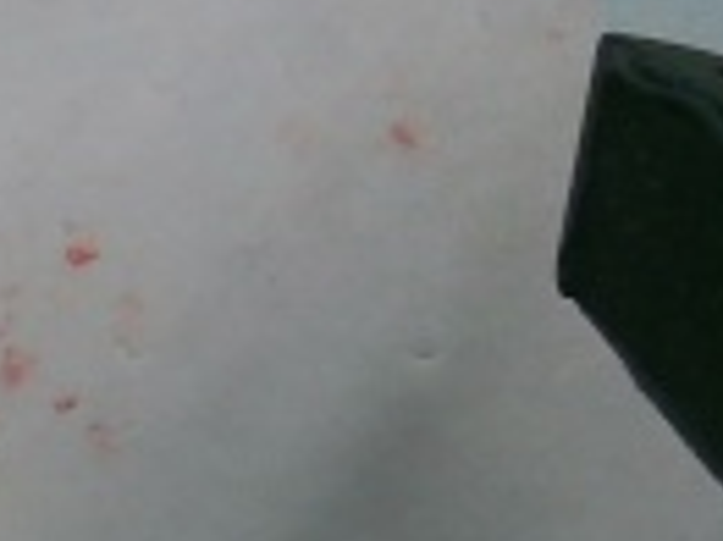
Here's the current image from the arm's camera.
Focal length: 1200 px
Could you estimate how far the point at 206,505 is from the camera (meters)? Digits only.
0.144
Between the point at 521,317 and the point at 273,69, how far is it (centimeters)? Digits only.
4.9
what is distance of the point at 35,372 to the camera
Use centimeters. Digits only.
15.4
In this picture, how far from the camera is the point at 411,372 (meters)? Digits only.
0.148
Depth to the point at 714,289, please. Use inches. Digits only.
3.8
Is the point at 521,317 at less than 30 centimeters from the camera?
yes
